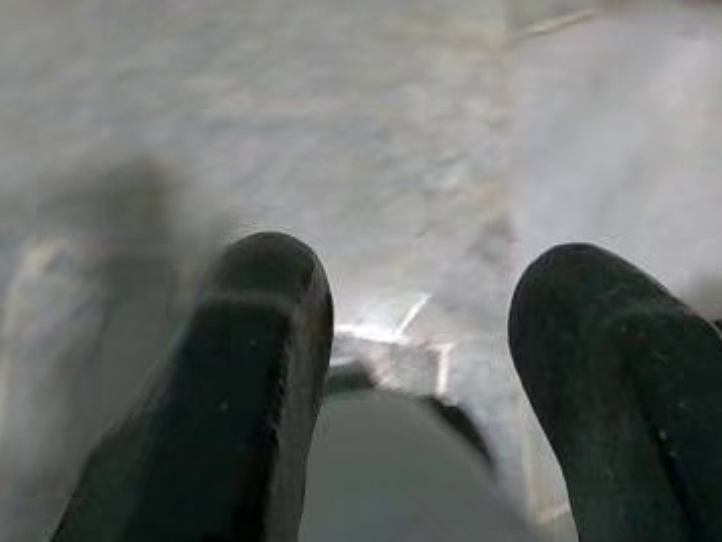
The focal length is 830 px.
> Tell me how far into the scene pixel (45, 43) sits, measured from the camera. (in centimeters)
It's about 61.6 centimeters away.
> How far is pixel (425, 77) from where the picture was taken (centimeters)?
Pixel (425, 77) sits about 64.1 centimeters away.
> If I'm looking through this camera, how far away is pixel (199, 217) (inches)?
Estimated at 24.5 inches.
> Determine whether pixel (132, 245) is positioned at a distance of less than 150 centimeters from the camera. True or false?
true
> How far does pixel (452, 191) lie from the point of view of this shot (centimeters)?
About 64.1 centimeters.
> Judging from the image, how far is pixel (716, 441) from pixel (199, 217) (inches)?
Roughly 23.0 inches.
